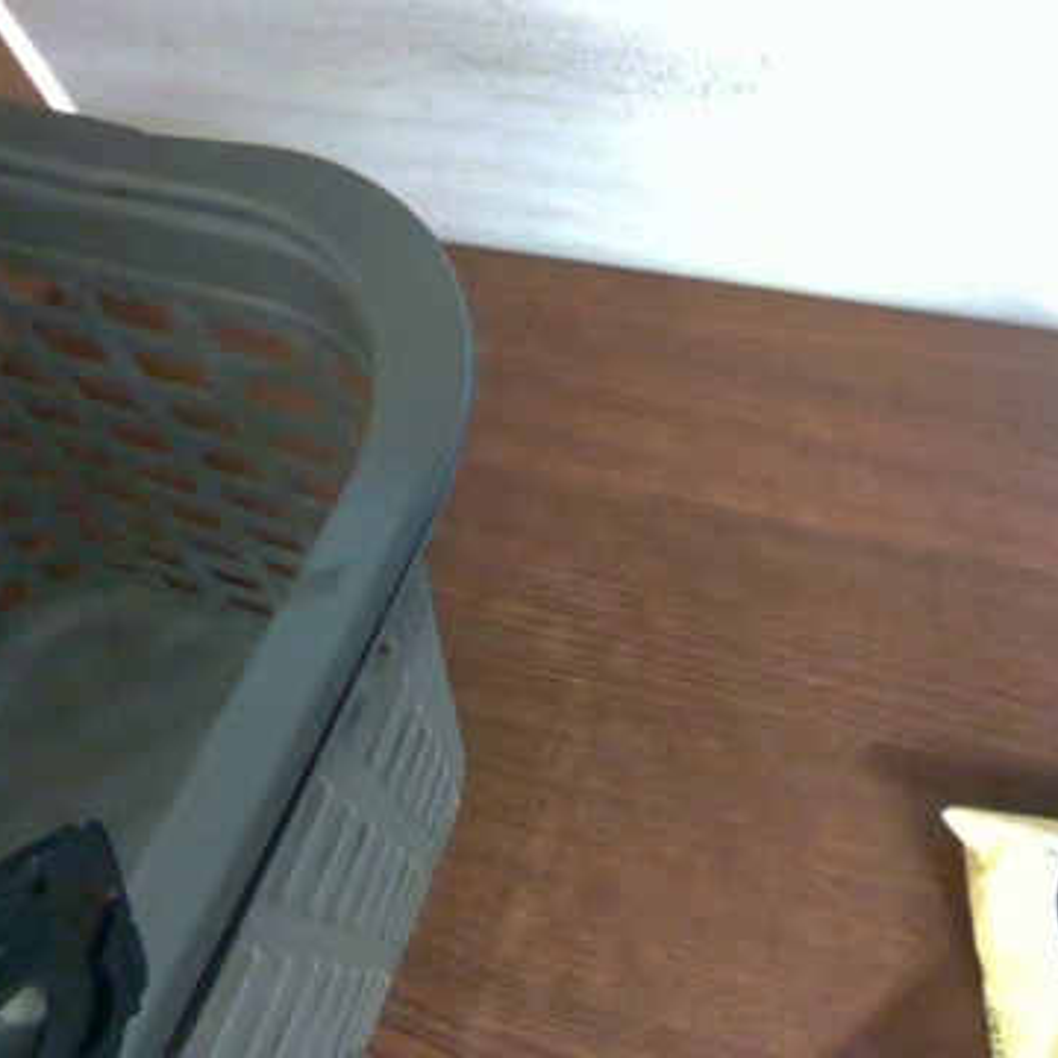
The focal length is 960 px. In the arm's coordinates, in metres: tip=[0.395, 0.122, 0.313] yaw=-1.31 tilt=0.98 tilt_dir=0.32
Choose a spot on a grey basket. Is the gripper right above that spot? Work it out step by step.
Grey basket: pixel (63, 348)
Going straight down, the gripper lands at: (656, 1029)
Offset right in the image ≈ -0.171 m
Offset up in the image ≈ 0.171 m
Image right, in the arm's axes = (cos(yaw), sin(yaw)) = (cos(-1.31), sin(-1.31)) = (0.258, -0.966)
Image up, in the arm's axes = (-sin(yaw), cos(yaw)) = (0.966, 0.258)
Move = offset right * image right + offset up * image up = -0.171 * (0.258, -0.966) + 0.171 * (0.966, 0.258) = (0.121, 0.209) m
New position = tip + move = (0.395, 0.122) + (0.121, 0.209) = (0.516, 0.331) m
Length of the move = sqrt(0.121^2 + 0.209^2) = 0.241 m
Lined up (within 0.02 m)? 0.241 >= 0.02, so no
